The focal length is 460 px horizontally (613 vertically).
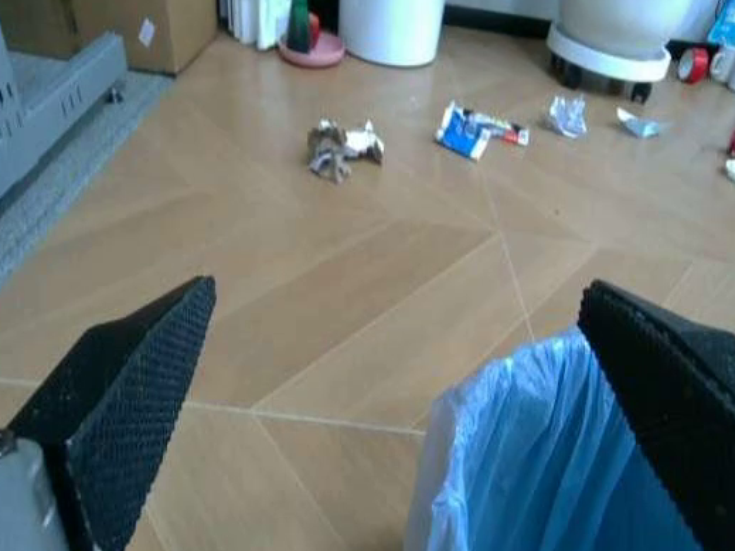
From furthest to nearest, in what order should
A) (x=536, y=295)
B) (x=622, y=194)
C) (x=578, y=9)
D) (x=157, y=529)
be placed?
(x=578, y=9)
(x=622, y=194)
(x=536, y=295)
(x=157, y=529)

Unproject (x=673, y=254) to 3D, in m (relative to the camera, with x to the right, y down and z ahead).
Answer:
(0.594, -0.031, 0.889)

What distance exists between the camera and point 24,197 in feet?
2.560

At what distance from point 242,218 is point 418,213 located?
12.94 inches

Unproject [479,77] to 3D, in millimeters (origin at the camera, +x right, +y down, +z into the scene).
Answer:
(356, -472, 1466)

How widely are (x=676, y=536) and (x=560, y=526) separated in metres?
0.079

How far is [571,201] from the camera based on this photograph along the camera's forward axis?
988 millimetres

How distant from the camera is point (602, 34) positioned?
1.420 metres

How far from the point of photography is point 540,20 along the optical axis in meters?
1.850

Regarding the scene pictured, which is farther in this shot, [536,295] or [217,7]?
[217,7]

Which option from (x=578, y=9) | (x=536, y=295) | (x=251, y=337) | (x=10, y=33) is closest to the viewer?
(x=251, y=337)

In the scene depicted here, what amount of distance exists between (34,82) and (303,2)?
69.9 centimetres

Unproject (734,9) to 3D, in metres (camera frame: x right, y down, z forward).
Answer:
(1.373, -0.747, 1.731)

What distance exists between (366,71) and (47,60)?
846mm

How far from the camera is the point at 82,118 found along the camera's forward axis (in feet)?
3.232

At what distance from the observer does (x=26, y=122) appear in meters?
0.769

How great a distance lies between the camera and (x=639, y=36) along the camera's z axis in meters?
1.382

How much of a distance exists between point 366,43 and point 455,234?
772mm

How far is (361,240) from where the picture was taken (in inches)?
31.84

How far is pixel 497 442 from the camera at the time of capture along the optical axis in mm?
312

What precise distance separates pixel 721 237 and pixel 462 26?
1200 mm

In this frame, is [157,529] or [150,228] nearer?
[157,529]

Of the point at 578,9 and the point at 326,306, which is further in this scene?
the point at 578,9
